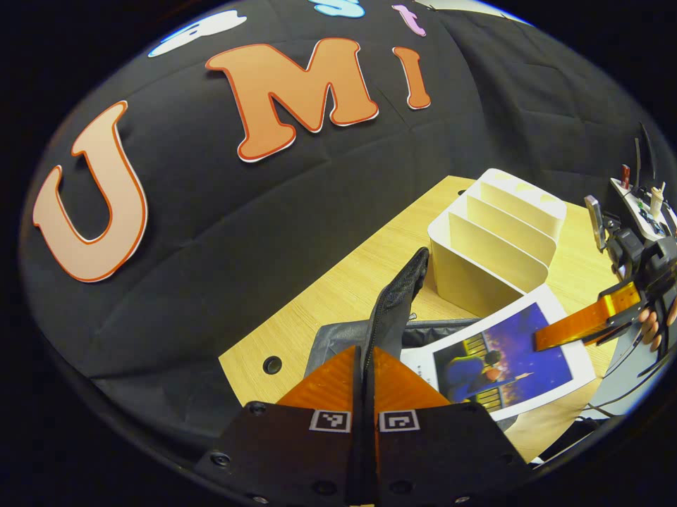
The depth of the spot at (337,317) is 520 mm.
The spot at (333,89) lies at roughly 371 mm from the camera.
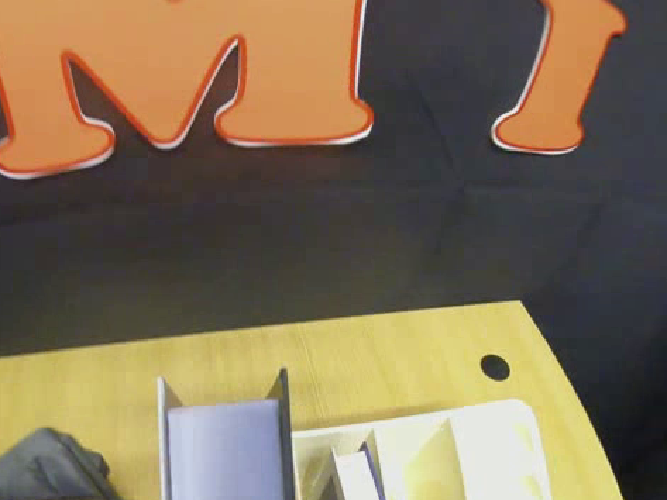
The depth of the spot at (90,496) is 387 mm.
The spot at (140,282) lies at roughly 551 mm from the camera.
